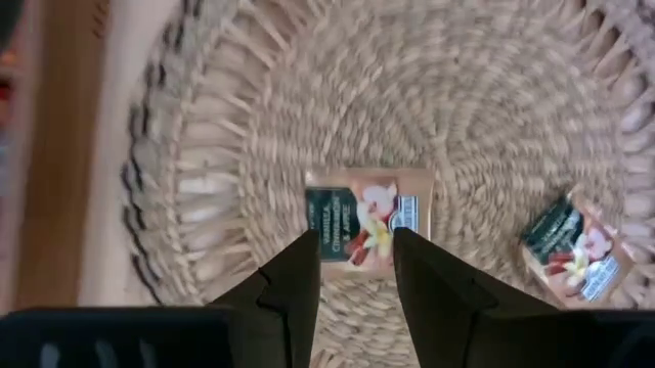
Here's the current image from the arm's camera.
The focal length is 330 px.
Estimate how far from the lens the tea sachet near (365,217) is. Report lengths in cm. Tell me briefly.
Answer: Somewhere near 19.3 cm.
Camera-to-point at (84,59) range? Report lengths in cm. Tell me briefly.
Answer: 16.4 cm.
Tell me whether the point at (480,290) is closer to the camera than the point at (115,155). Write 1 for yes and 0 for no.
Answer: 1
